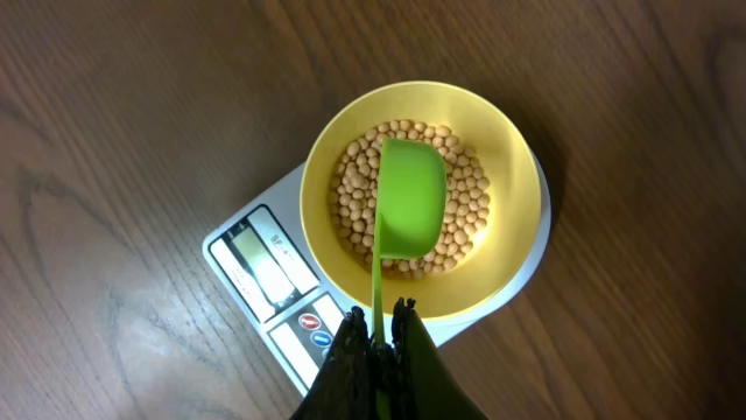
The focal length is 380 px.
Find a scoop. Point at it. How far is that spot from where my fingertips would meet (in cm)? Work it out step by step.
Where the fingertips would meet: pixel (368, 347), depth ~ 9.5 cm
Scoop: pixel (410, 204), depth ~ 12.3 cm
Forward = object depth - fingertip depth = 12.3 - 9.5 = 2.8 cm
Right of the fingertips ~ 1.4 cm
Down from the fingertips ~ -3.6 cm
Straight-line distance = sqrt(forward**2 + right**2 + down**2) = sqrt(2.8**2 + 1.4**2 + (-3.6)**2) = 4.8 cm
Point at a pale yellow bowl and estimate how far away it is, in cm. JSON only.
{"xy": [434, 103], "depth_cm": 20.2}
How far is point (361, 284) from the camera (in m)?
0.202
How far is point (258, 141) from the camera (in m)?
0.272
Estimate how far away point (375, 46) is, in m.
0.265
